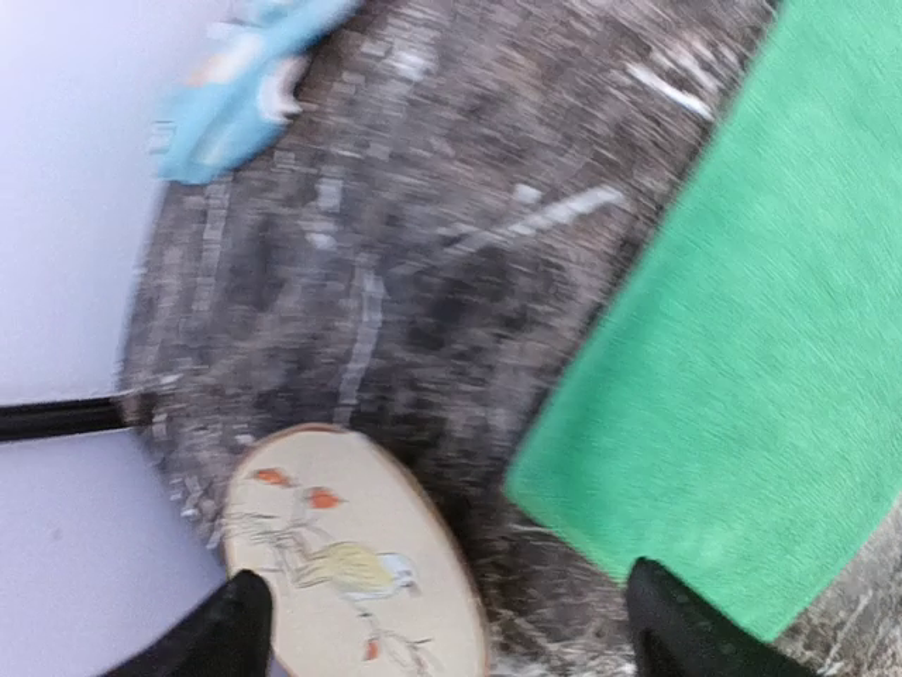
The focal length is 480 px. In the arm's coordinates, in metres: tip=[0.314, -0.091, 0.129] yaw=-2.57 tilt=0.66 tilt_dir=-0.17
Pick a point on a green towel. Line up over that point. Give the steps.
Green towel: pixel (715, 437)
Going straight down, the gripper lands at: (584, 471)
Offset right in the image ≈ 0.054 m
Offset up in the image ≈ 0.013 m
Image right, in the arm's axes = (cos(yaw), sin(yaw)) = (cos(-2.57), sin(-2.57)) = (-0.841, -0.541)
Image up, in the arm's axes = (-sin(yaw), cos(yaw)) = (0.541, -0.841)
Move = offset right × image right + offset up × image up = 0.054 × (-0.841, -0.541) + 0.013 × (0.541, -0.841) = (-0.038, -0.040) m
New position = tip + move = (0.314, -0.091) + (-0.038, -0.040) = (0.276, -0.131) m
Distance to move = √((-0.038)² + (-0.040)²) = 0.055 m
Lined up already (within 0.02 m)? 0.055 ≥ 0.02, so no
